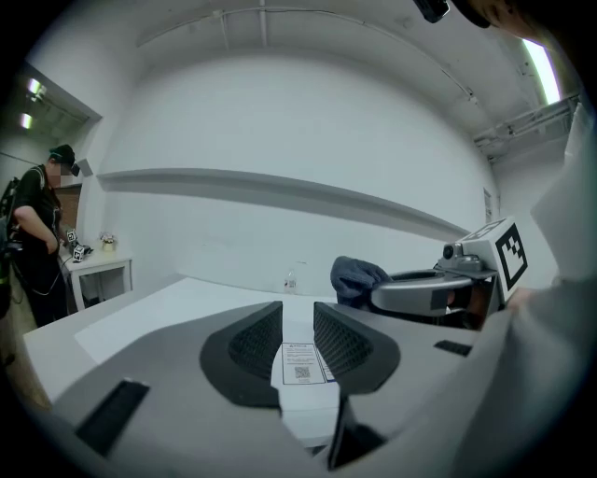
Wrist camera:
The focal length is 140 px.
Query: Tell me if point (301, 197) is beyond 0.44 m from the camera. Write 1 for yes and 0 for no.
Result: 1
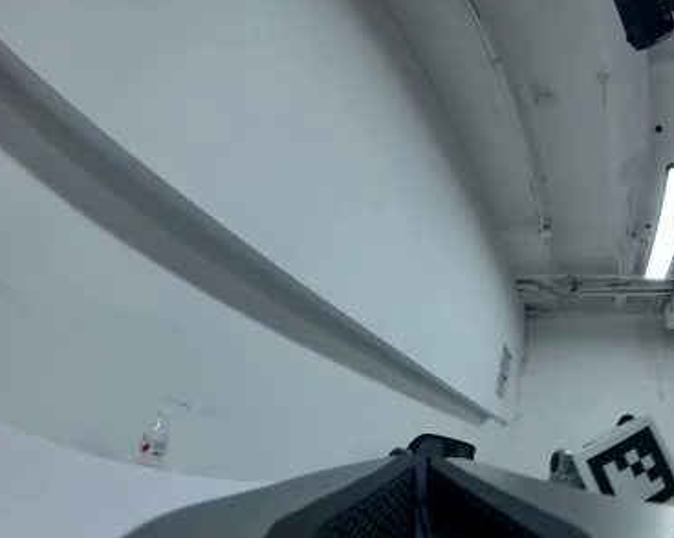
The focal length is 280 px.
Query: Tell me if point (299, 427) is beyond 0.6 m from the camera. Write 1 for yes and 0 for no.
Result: 1
